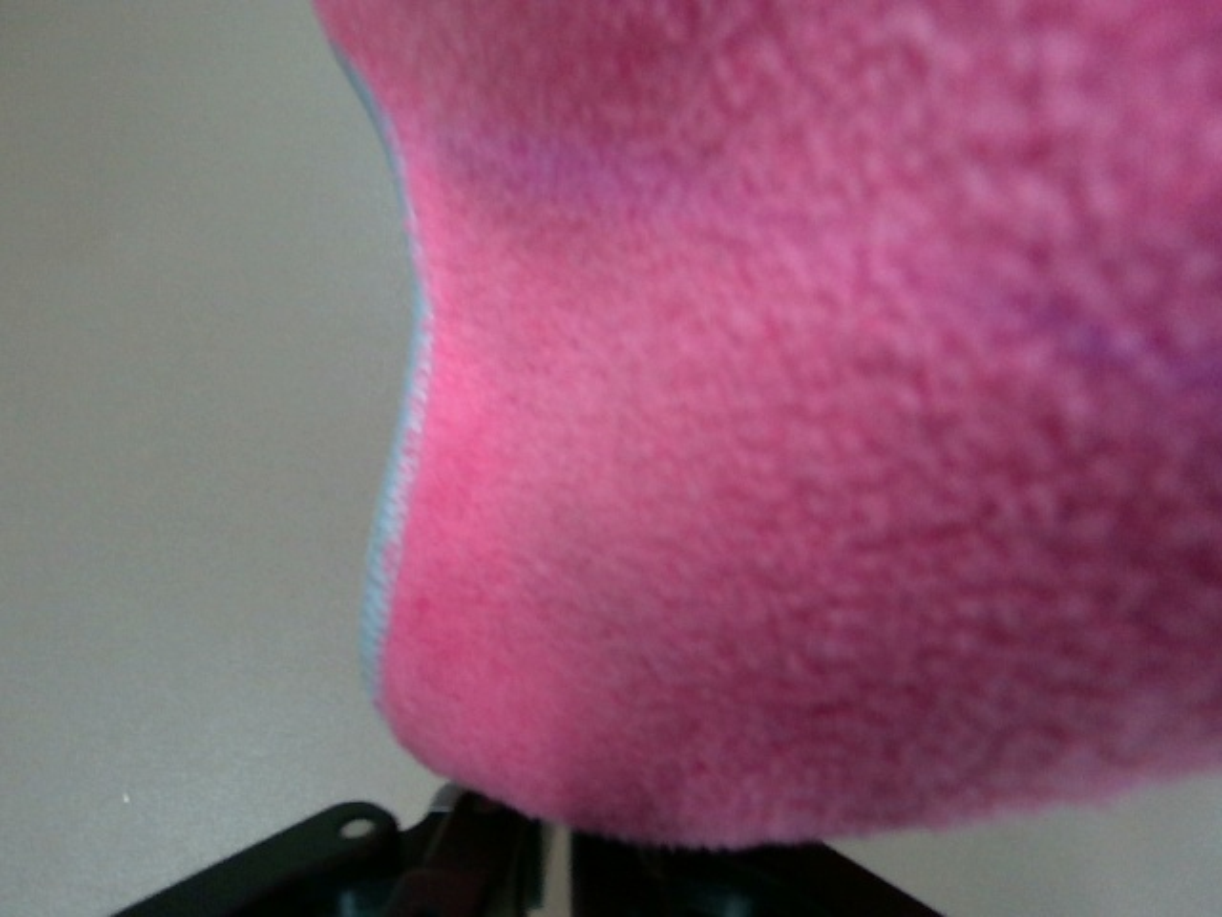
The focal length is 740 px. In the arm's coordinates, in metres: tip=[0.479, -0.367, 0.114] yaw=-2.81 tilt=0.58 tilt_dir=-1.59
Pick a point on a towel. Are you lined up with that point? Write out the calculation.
Towel: pixel (802, 423)
Going straight down, the gripper lands at: (570, 746)
Offset right in the picture ≈ 0.003 m
Offset up in the picture ≈ 0.016 m
Picture right, in the arm's axes = (cos(yaw), sin(yaw)) = (cos(-2.81), sin(-2.81)) = (-0.946, -0.326)
Picture up, in the arm's axes = (-sin(yaw), cos(yaw)) = (0.326, -0.946)
Move = offset right × picture right + offset up × picture up = 0.003 × (-0.946, -0.326) + 0.016 × (0.326, -0.946) = (0.002, -0.016) m
Goal = tip + move = (0.479, -0.367) + (0.002, -0.016) = (0.481, -0.383) m
Distance to move = √(0.002² + (-0.016)²) = 0.016 m
Lined up (within 0.02 m)? 0.016 < 0.02, so yes
